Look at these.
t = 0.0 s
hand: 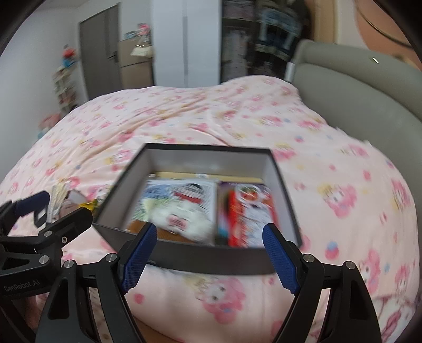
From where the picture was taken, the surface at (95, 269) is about 6cm away.
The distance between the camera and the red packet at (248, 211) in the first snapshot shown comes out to 28cm.
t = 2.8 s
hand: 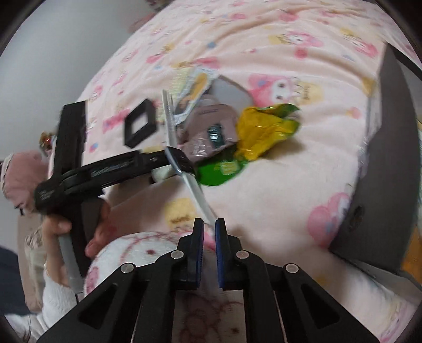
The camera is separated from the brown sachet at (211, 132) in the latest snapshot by 18cm.
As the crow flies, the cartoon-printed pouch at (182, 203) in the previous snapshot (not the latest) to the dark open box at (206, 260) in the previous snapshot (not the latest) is 11cm.
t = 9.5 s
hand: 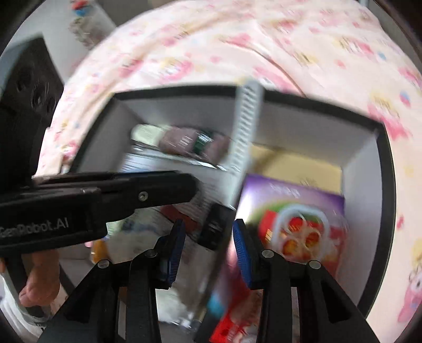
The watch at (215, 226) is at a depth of 16cm.
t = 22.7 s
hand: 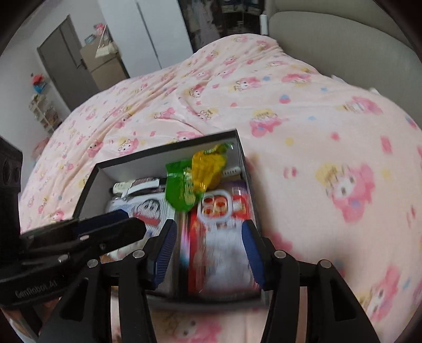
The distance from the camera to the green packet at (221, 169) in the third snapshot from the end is 17cm.
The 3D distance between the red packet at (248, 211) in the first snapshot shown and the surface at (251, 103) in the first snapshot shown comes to 67cm.
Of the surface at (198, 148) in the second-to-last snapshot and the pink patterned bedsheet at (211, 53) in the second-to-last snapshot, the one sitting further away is the pink patterned bedsheet at (211, 53) in the second-to-last snapshot.
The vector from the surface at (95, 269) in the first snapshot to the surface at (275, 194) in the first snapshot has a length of 30cm.
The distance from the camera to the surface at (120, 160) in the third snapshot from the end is 13cm.
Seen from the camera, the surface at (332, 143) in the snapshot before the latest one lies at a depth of 13cm.
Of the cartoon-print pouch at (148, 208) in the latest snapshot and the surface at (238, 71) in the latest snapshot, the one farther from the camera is the surface at (238, 71) in the latest snapshot.
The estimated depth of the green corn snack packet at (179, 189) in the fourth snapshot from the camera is 26cm.
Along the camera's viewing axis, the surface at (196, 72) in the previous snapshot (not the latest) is 28cm out.
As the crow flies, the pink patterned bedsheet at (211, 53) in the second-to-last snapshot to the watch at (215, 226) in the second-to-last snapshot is 36cm.
